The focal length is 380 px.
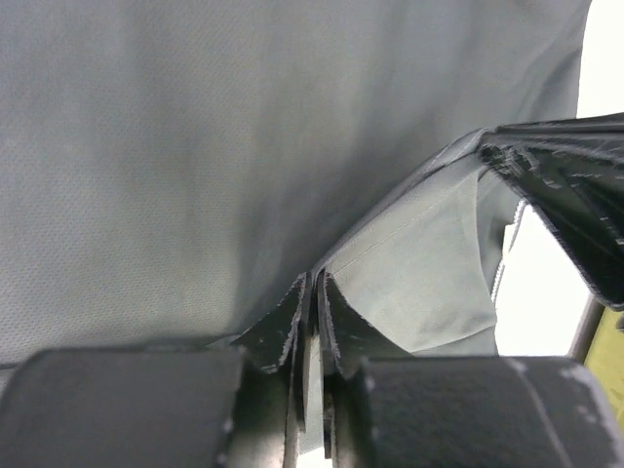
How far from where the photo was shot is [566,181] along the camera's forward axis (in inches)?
5.26

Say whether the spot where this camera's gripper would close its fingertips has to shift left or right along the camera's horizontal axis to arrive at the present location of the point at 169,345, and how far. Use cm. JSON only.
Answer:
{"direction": "left", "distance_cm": 6.3}

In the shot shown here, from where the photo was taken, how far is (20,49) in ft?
0.36

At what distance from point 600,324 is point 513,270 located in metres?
0.17

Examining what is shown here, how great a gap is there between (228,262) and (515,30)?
0.19 metres

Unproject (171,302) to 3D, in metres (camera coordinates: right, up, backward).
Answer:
(-0.061, -0.028, -0.159)

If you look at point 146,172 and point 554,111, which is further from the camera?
point 554,111

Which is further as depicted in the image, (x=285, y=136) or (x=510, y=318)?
(x=510, y=318)

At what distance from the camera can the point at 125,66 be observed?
12.3 centimetres

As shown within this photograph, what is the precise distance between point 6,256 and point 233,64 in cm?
10.1

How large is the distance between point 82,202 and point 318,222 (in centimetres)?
9.7

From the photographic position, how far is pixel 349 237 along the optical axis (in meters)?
0.18

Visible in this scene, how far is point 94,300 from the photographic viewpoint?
14.3cm

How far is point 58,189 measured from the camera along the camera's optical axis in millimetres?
125

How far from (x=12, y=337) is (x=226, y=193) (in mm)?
91

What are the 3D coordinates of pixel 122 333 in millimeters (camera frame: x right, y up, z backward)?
(-79, -40, -153)

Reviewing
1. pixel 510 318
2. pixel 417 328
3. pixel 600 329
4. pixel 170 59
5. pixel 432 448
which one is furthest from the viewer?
pixel 600 329

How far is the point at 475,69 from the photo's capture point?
0.20 meters

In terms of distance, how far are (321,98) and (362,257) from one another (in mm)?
78

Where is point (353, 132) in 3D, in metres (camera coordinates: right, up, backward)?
(0.016, 0.048, -0.175)

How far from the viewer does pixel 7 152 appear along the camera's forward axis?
11.5 cm

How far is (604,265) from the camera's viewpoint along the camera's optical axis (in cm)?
14.0

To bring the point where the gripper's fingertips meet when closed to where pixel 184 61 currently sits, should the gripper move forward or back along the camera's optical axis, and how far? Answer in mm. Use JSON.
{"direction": "back", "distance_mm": 18}

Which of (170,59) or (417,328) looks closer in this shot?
(170,59)

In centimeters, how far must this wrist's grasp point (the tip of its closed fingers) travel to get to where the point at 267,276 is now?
3.7

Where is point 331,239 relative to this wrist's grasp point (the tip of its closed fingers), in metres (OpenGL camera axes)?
(0.008, 0.017, -0.041)

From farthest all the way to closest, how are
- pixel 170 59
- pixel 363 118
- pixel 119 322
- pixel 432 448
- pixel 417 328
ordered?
1. pixel 417 328
2. pixel 363 118
3. pixel 119 322
4. pixel 170 59
5. pixel 432 448
